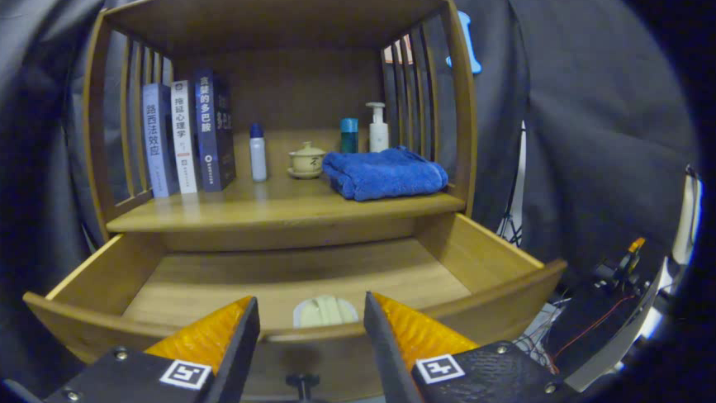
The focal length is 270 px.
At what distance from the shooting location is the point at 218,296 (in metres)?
0.328

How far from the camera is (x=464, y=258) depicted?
37.2cm

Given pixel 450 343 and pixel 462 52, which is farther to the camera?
pixel 462 52

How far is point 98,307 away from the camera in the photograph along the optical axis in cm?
18.5

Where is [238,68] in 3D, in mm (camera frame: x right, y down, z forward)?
(-284, -382, 549)

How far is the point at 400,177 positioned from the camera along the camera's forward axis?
40.7cm

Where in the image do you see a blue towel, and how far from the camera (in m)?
[385, 174], 0.402 m

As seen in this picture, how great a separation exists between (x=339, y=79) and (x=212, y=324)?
26.65 inches

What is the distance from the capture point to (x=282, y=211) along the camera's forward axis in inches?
14.14

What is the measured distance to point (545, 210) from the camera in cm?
97.7

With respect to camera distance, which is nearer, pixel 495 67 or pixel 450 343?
pixel 450 343

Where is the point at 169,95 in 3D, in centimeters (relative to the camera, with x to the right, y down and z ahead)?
(-37.2, -25.2, 41.0)

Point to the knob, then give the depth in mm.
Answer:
(303, 384), 154 mm

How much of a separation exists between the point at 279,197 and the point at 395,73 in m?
0.425

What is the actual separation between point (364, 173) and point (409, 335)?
318 millimetres

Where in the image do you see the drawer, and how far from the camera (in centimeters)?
(305,286), 37.3 centimeters

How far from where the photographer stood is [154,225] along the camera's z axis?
0.952 ft

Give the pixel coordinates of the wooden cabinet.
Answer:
(272, 13)

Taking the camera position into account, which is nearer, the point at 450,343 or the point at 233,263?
the point at 450,343

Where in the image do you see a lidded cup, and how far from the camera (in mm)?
(306, 158), 559 mm

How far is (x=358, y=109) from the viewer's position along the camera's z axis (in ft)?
2.187

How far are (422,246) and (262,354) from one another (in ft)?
1.304
